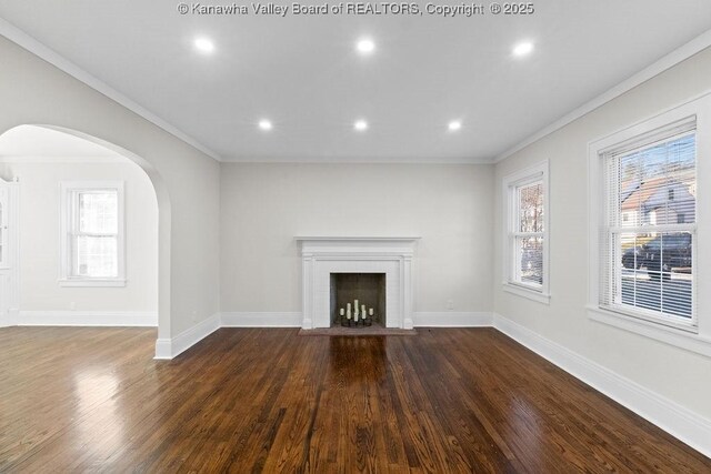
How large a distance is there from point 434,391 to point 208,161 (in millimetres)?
4251

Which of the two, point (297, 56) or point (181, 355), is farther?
point (181, 355)

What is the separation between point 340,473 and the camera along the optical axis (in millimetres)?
1978

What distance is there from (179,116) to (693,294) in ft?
15.4

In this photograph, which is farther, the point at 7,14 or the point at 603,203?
the point at 603,203

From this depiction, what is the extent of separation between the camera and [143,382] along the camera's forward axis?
10.6 feet

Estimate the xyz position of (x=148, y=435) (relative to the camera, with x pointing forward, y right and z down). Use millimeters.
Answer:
(2359, -1433, 1375)

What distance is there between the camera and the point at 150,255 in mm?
5379

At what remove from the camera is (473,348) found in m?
4.33

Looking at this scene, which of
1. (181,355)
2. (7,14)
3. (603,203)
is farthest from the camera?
(181,355)

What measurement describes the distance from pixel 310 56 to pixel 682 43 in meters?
2.50

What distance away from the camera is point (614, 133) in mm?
2969

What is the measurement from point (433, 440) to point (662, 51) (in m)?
3.11

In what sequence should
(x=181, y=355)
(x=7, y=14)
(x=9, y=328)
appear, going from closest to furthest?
(x=7, y=14) < (x=181, y=355) < (x=9, y=328)

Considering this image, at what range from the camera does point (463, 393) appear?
9.93 feet

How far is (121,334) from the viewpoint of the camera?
193 inches

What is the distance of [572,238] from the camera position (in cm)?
354

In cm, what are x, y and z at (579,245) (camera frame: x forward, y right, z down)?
(344, 226, 9)

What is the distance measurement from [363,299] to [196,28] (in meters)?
4.40

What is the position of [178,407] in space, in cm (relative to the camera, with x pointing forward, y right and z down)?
(275, -143, 138)

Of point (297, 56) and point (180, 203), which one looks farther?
point (180, 203)

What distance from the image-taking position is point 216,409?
8.98 feet

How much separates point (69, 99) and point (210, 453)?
2771 millimetres
